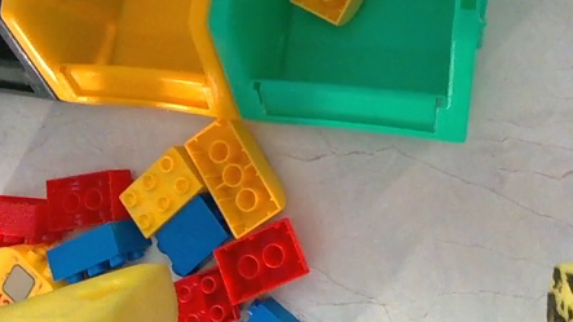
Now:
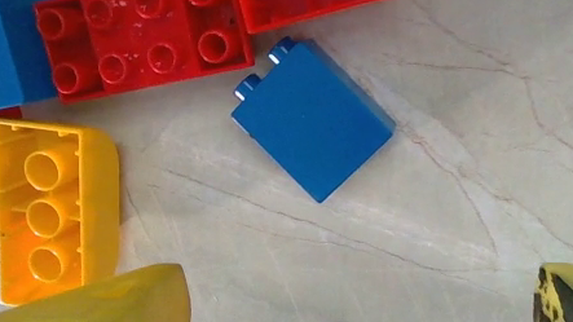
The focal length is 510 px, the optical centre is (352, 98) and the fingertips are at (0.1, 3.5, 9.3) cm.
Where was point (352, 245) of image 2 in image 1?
out of view
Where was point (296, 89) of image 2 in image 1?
out of view
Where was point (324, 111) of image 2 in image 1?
out of view
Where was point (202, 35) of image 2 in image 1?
[211, 308]
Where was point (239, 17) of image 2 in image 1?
[227, 297]
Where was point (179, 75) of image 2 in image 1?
out of view
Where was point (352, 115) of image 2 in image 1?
out of view
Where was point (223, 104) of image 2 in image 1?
out of view
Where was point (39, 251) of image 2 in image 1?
out of view
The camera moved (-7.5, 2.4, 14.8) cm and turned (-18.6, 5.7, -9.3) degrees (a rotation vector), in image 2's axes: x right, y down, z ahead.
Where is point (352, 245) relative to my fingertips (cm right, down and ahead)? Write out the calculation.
In image 1: out of view, so can't triangulate
Depth by eye ≈ 17.0 cm
Right of the camera = (x − centre x) × depth / focal length = (352 − 352) × 17.0 / 510 = 0.0 cm
Down from the camera = (y − centre y) × depth / focal length = (245 − 98) × 17.0 / 510 = 4.9 cm
From the fingertips = (right, down, depth) − fingertips = (0.0, 4.9, 17.0) − (0.1, 3.5, 9.3) = (-0.1, 1.4, 7.7) cm
Between the fingers? no
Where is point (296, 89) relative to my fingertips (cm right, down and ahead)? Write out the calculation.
In image 1: out of view, so can't triangulate
Depth by eye ≈ 14.9 cm
Right of the camera = (x − centre x) × depth / focal length = (296 − 352) × 14.9 / 510 = -1.6 cm
Down from the camera = (y − centre y) × depth / focal length = (89 − 98) × 14.9 / 510 = -0.3 cm
From the fingertips = (right, down, depth) − fingertips = (-1.6, -0.3, 14.9) − (0.1, 3.5, 9.3) = (-1.7, -3.8, 5.6) cm
Between the fingers? no
